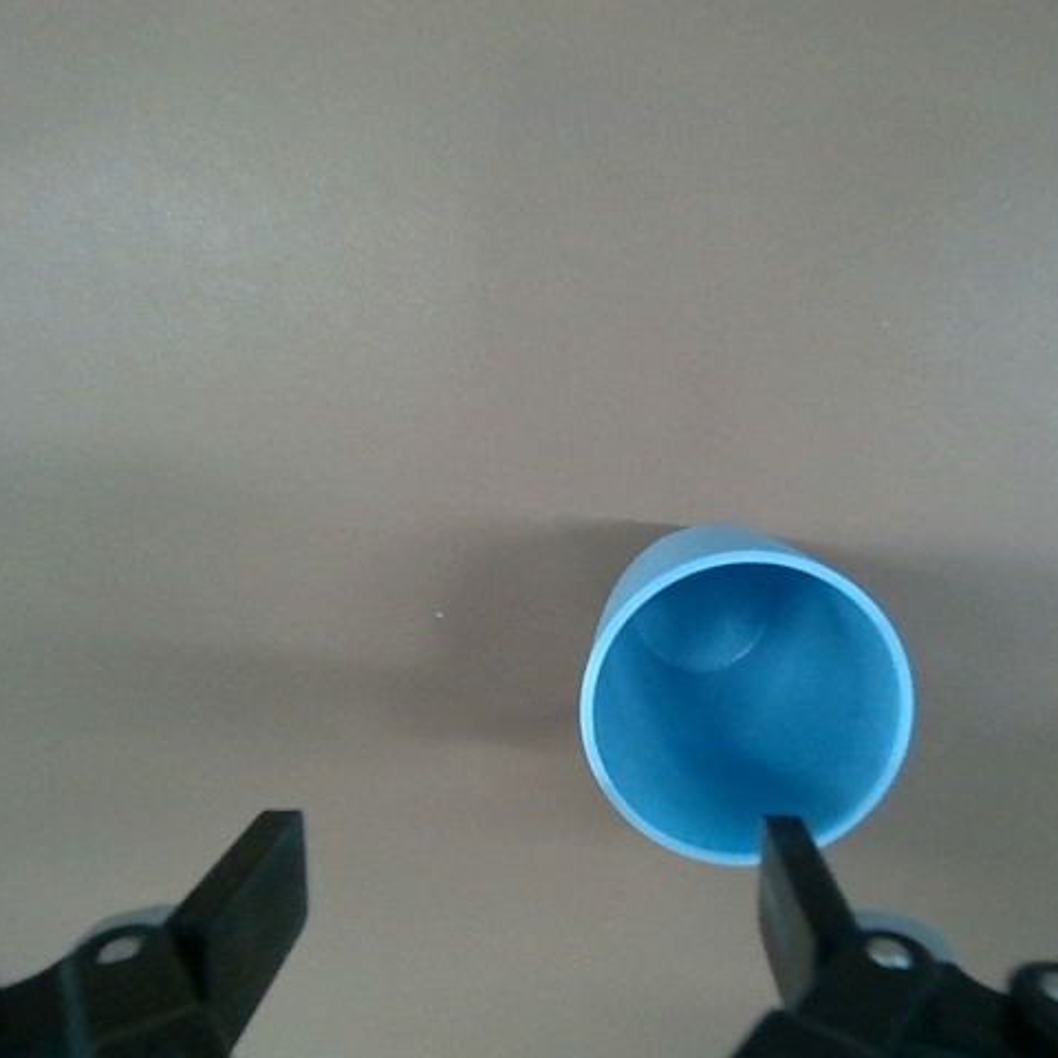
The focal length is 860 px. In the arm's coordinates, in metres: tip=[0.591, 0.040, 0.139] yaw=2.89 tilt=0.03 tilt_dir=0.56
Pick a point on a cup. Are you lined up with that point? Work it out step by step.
Cup: at (746, 688)
Going straight down, the gripper lands at: (570, 643)
Offset right in the image ≈ 0.061 m
Offset up in the image ≈ -0.011 m
Image right, in the arm's axes = (cos(yaw), sin(yaw)) = (cos(2.89), sin(2.89)) = (-0.969, 0.249)
Image up, in the arm's axes = (-sin(yaw), cos(yaw)) = (-0.249, -0.969)
Move = offset right * image right + offset up * image up = 0.061 * (-0.969, 0.249) + (-0.011) * (-0.249, -0.969) = (-0.056, 0.026) m
Goal = tip + move = (0.591, 0.040) + (-0.056, 0.026) = (0.535, 0.066) m
Distance to move = sqrt((-0.056)^2 + 0.026^2) = 0.062 m
Lined up (within 0.02 m)? 0.062 >= 0.02, so no
